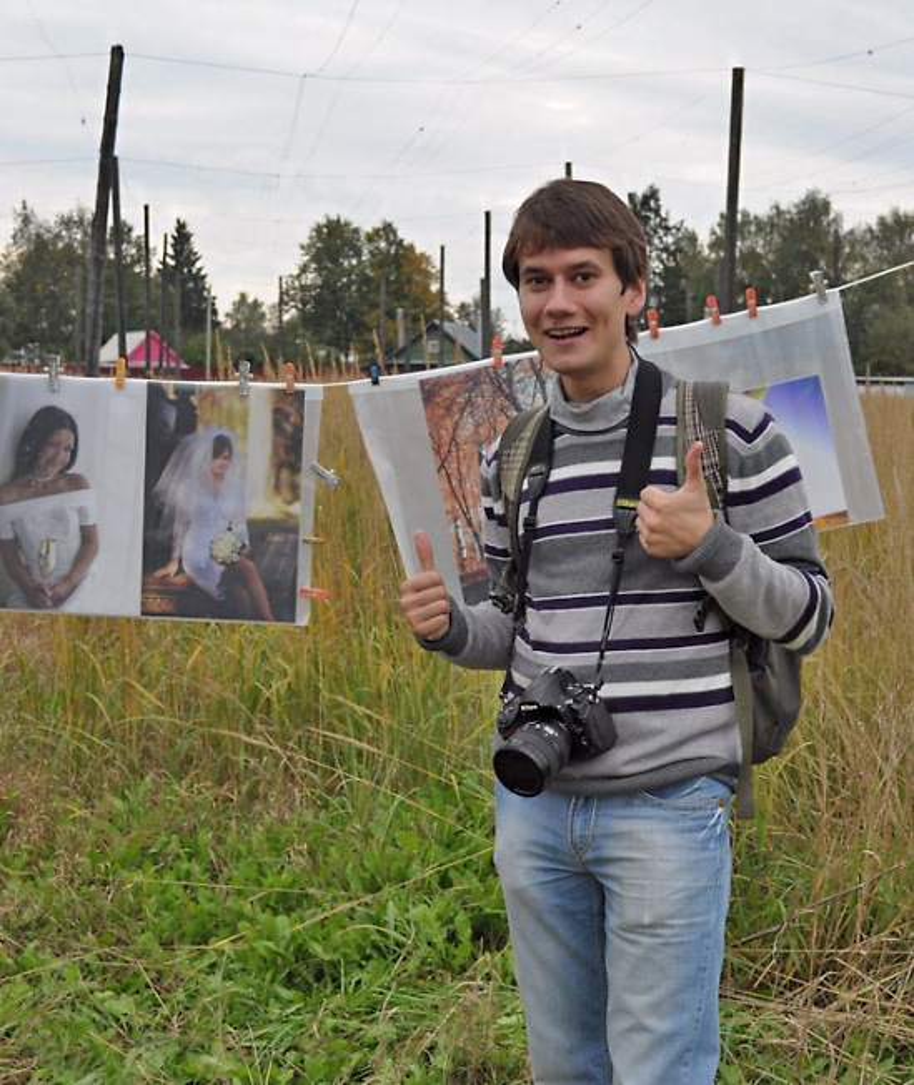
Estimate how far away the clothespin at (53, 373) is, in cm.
378.7
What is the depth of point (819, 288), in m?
3.600
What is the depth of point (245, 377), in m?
3.799
